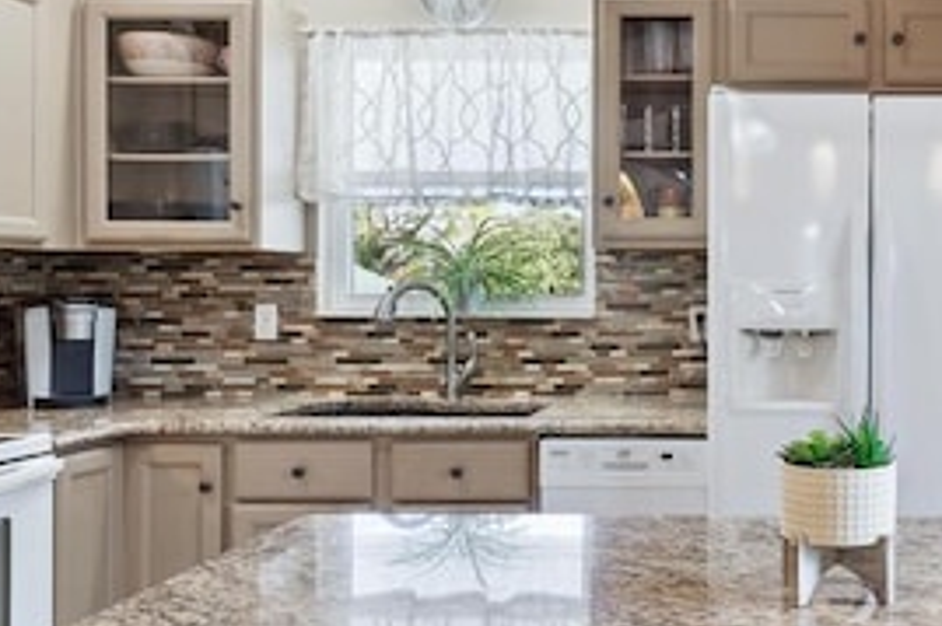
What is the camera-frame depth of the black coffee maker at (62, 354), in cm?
357.6
